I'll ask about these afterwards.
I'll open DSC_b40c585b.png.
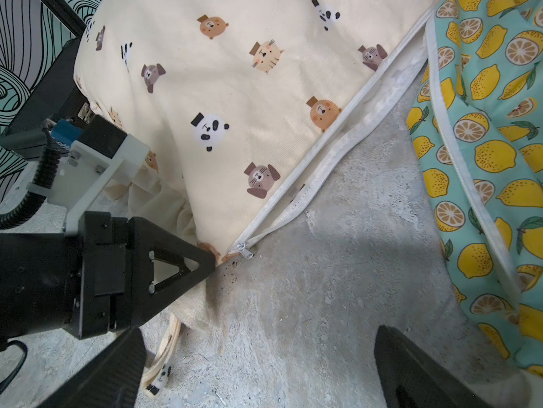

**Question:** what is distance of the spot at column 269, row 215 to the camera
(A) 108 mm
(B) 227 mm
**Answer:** B

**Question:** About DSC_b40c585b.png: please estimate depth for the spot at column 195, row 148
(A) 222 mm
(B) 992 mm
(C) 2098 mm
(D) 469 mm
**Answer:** A

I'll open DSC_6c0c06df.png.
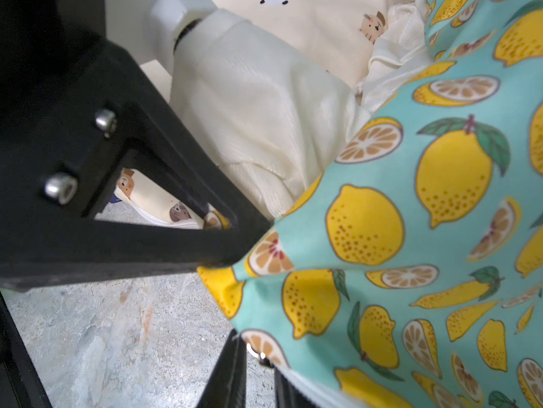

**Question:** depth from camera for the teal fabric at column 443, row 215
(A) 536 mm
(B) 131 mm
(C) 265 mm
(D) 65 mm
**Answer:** D

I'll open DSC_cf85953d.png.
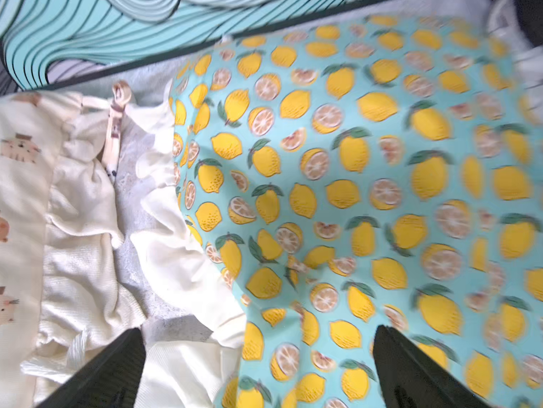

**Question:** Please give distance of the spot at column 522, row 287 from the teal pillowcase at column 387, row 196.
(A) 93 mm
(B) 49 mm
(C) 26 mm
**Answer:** A

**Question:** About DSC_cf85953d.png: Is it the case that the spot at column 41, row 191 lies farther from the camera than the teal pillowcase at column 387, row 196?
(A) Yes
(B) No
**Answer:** A

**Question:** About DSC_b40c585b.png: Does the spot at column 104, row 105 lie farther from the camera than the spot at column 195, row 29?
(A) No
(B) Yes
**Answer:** B

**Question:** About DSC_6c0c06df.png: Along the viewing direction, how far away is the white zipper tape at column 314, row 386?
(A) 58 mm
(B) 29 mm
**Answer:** A

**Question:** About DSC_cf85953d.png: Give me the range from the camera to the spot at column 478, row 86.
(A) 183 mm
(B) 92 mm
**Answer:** A

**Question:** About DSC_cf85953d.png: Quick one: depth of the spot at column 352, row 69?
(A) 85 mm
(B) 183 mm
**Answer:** B

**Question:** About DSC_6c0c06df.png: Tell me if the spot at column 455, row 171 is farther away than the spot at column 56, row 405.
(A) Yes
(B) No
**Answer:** B

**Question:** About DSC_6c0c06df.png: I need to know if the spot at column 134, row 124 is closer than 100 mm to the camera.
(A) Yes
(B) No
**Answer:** A

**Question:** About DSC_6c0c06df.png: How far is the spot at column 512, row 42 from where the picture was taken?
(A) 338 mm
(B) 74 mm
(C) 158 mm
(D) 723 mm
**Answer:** B

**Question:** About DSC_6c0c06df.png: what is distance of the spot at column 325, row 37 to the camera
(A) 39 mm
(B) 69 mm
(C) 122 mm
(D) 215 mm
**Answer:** D

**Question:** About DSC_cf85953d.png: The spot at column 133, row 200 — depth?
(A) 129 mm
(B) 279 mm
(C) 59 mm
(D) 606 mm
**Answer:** B

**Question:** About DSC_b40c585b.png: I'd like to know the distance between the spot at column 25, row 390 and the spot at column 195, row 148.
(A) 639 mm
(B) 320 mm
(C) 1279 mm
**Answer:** B

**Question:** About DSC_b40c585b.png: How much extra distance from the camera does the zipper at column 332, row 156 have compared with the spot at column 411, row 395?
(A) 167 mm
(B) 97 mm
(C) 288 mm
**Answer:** A

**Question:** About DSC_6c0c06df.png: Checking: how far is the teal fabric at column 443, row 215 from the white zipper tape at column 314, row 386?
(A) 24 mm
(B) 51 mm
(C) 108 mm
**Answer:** B

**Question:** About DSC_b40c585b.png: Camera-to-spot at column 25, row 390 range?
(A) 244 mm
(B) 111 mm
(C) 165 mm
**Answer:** A

